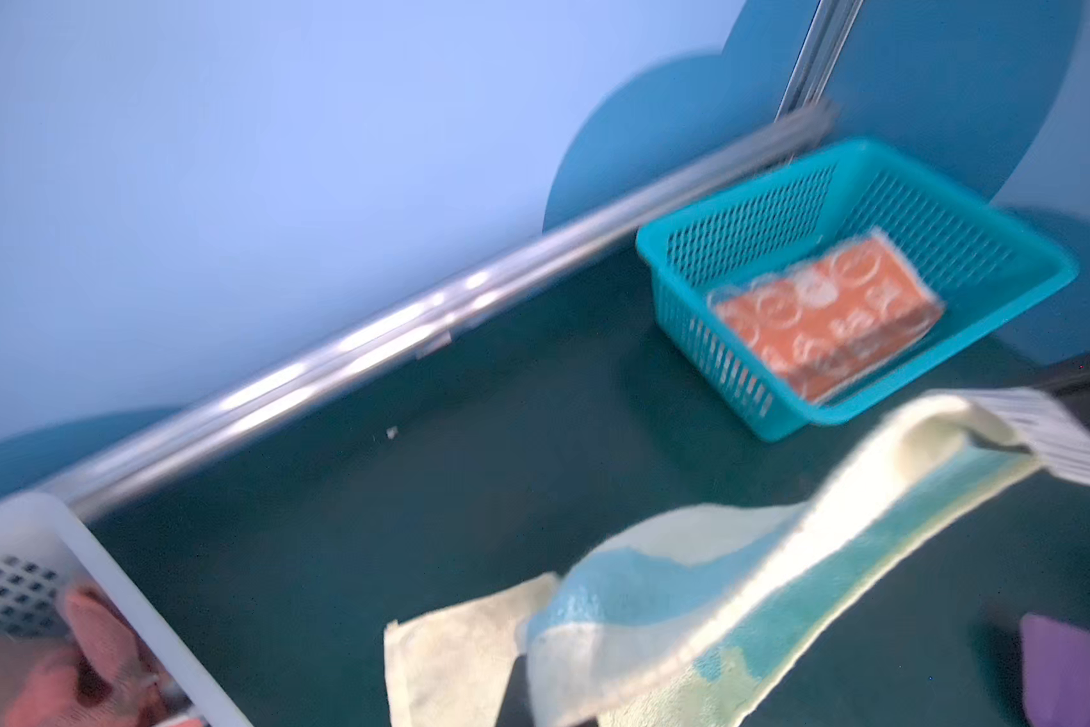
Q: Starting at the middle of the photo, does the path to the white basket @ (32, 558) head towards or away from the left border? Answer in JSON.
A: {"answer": "towards"}
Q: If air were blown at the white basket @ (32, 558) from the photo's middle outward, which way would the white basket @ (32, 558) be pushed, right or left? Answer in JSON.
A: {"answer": "left"}
